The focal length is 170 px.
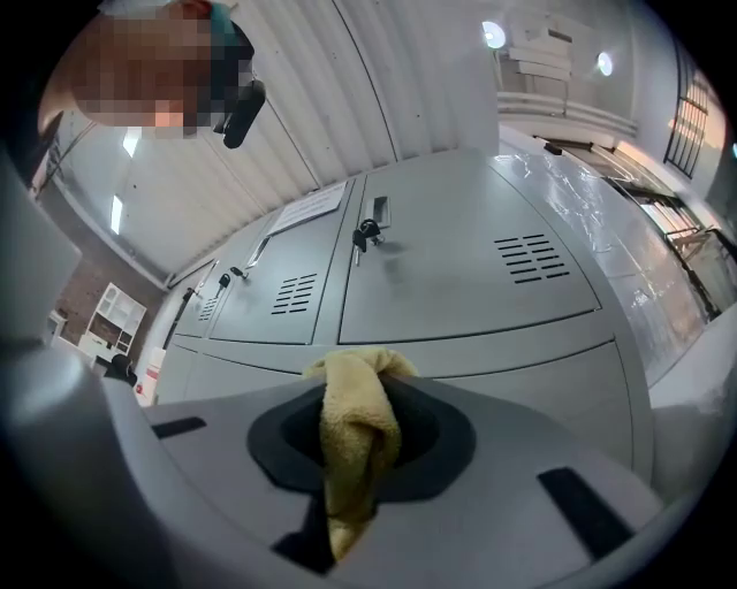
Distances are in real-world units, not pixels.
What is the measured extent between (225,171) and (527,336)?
2239 millimetres

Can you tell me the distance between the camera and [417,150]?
113.0cm

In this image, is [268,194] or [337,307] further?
[268,194]

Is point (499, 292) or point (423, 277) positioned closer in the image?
point (499, 292)

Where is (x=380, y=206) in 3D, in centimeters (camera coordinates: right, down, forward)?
(2.0, -14.6, 28.6)

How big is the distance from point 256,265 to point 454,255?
37.5cm

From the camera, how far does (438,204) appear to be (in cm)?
23.7

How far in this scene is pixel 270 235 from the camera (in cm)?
39.8

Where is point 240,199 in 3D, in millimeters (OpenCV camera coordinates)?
(-1372, -966, 1480)

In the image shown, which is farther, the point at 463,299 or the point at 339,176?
the point at 339,176

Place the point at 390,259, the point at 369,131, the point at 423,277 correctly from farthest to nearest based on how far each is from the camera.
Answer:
the point at 369,131, the point at 390,259, the point at 423,277

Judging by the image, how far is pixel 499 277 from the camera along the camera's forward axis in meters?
0.15

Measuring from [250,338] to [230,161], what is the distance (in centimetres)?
192.5

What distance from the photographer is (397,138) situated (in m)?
1.08

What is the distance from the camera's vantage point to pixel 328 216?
33.3cm

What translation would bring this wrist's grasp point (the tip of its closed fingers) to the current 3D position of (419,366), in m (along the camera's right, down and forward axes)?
(0.048, 0.009, 0.024)

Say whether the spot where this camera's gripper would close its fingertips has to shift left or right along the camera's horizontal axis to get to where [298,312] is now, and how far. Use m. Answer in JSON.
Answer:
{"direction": "left", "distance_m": 0.083}

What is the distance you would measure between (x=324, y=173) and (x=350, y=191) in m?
1.30

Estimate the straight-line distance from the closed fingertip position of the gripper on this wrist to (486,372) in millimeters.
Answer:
96

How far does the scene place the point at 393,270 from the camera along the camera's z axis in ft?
0.64

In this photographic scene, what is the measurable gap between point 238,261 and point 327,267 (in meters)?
0.33

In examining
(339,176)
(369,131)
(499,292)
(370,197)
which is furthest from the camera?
(339,176)

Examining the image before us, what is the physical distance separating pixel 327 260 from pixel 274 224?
304 mm

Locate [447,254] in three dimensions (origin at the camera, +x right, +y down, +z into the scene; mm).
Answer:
(87, -39, 182)

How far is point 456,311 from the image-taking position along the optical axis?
5.71 inches

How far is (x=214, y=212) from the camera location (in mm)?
1585
